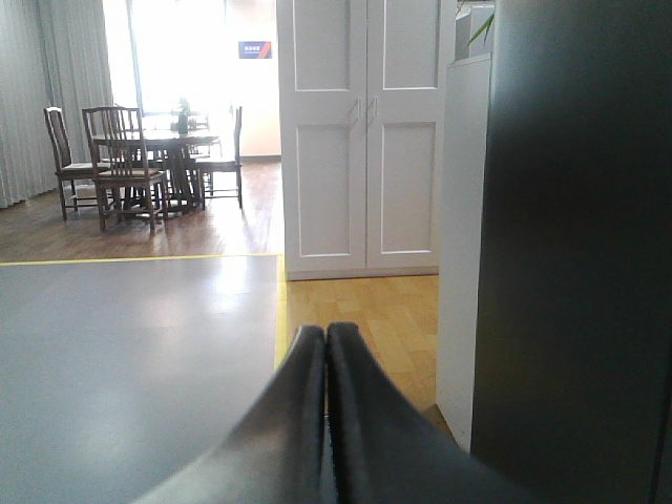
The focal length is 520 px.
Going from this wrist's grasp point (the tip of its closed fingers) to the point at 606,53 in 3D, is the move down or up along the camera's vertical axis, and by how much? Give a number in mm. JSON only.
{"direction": "up", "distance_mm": 270}

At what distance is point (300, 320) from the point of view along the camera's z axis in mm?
2240

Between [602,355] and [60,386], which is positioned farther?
[60,386]

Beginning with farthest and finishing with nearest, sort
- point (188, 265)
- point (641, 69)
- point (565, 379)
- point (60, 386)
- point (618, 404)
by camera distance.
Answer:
point (188, 265)
point (60, 386)
point (565, 379)
point (618, 404)
point (641, 69)

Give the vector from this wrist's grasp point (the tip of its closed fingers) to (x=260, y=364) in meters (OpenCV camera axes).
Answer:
(-0.244, 0.430, 1.795)

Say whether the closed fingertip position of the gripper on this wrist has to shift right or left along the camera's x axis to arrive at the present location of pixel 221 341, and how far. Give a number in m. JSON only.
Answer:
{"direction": "left", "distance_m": 0.428}

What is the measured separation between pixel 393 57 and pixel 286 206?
889mm

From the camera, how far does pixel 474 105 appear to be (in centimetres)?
124.7

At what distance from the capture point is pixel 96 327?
2.251m

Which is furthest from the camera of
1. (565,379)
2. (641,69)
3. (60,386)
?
(60,386)

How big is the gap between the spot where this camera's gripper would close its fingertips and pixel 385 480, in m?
0.060

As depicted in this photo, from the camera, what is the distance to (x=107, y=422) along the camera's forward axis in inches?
63.79

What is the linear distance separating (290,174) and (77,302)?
47.98 inches

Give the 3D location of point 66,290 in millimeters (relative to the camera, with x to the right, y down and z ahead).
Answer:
(-1359, 251, 2691)

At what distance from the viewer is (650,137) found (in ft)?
1.911

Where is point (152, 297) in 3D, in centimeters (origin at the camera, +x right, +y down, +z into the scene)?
(-86.4, 27.8, 255.3)

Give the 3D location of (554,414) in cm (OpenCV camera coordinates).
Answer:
(37.7, 28.3, 85.4)

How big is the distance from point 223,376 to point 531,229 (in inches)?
51.29

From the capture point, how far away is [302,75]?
7.899 ft

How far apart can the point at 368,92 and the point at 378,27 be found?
295mm

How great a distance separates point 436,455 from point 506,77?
959mm

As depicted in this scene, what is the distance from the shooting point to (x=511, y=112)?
91.4 cm

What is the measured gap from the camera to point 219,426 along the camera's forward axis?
1588mm

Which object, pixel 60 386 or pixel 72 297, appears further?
pixel 72 297

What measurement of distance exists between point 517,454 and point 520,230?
1.427 feet

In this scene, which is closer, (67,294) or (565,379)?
(565,379)

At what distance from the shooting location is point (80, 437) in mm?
1555
